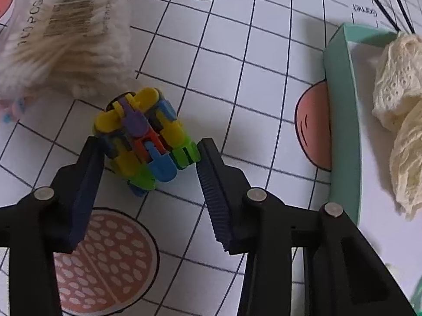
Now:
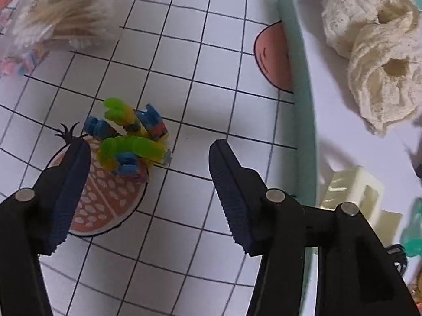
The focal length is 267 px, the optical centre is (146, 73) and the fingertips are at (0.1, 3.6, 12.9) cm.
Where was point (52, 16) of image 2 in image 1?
[48, 53]
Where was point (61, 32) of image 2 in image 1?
[59, 74]
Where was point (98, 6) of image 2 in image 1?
[110, 48]
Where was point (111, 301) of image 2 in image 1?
out of view
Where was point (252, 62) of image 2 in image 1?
[292, 133]
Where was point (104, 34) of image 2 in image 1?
[114, 85]
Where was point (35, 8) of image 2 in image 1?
[27, 39]
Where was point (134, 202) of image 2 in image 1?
[141, 289]
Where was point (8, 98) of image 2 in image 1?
out of view
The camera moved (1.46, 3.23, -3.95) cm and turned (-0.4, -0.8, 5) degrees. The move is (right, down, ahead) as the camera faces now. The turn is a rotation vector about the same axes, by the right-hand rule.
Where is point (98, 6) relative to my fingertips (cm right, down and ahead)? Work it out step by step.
Match in image 1: (110, 48)
Lens distortion: small
With the camera's turn undone = (110, 48) rotated by (0.4, 0.8, -5) degrees = (112, 49)
Shift in y = 49 - 6 = 43 px
Pixels from centre = 49 - 73 = -24 px
Depth = (focal length × move down - pixels from centre × move ahead) / shift = (267 × 3.23 - (-24) × (-3.95)) / 43 = (862.41 - 94.8) / 43 = 767.61 / 43 = 17.9 cm
Right of the camera ≈ -3.3 cm
Down from the camera ≈ -4.6 cm
Offset = (right, down, depth) - fingertips = (-3.3, -4.6, 17.9) - (0.1, 3.6, 12.9) = (-3.4, -8.2, 5.0) cm
Between the fingers? no
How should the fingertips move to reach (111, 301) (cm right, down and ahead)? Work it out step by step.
Match in image 1: out of view, so can't triangulate
Depth by eye ≈ 11.1 cm
Right of the camera ≈ -2.1 cm
Down from the camera ≈ 13.2 cm
Offset = (right, down, depth) - fingertips = (-2.1, 13.2, 11.1) - (0.1, 3.6, 12.9) = (-2.2, 9.6, -1.8) cm
Between the fingers? no
